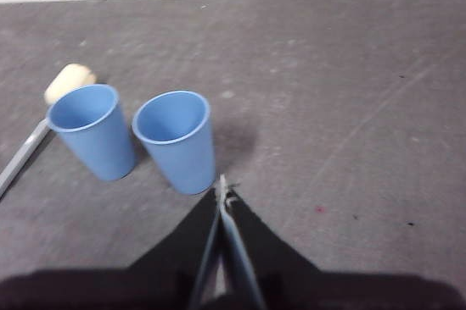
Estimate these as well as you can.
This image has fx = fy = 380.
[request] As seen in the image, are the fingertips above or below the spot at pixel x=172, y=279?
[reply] above
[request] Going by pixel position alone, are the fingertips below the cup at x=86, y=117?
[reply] yes
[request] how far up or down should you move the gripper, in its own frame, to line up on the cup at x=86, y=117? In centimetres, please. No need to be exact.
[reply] down by 9
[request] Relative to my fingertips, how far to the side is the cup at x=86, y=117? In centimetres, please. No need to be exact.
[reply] left by 17
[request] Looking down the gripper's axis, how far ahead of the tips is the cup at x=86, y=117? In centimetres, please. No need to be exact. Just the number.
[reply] 34
